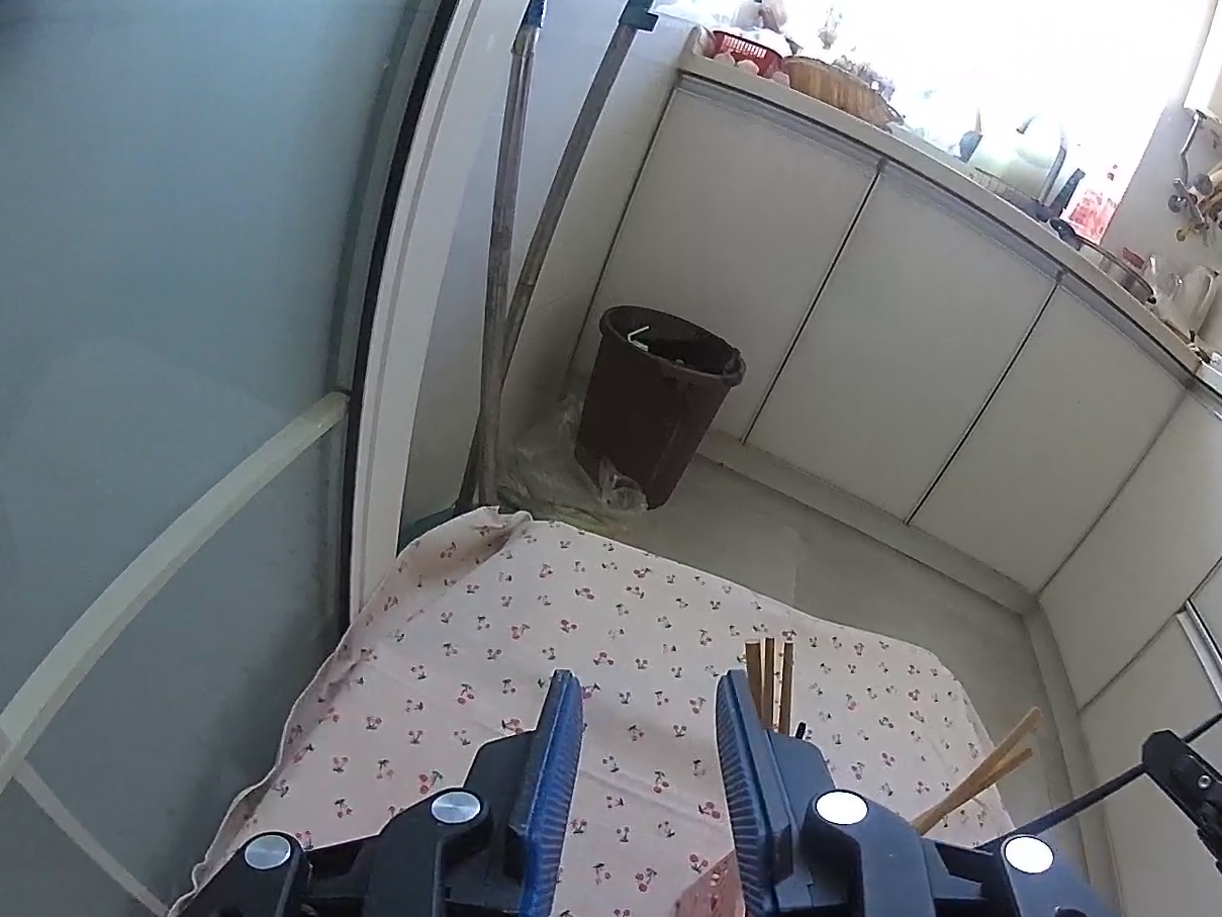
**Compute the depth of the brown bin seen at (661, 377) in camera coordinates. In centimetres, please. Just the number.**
94.5

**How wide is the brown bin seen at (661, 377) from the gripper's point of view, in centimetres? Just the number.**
21.4

